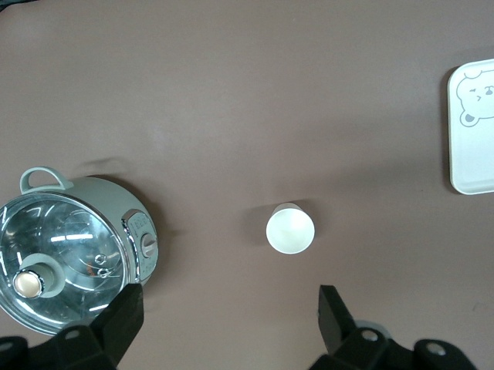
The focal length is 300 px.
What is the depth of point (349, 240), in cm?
56.3
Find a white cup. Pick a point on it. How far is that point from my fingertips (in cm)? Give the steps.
Where the fingertips would meet: at (230, 301), depth ≈ 16.4 cm
White cup: at (290, 230), depth ≈ 47.9 cm
Ahead = object depth - fingertip depth = 47.9 - 16.4 = 31.5 cm
Right of the fingertips ≈ 7.6 cm
Down from the fingertips ≈ 0.6 cm
Distance = √(ahead² + right² + down²) = √(31.5² + 7.6² + 0.6²) = 32.4 cm
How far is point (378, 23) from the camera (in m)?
0.490
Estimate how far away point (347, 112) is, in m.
0.520
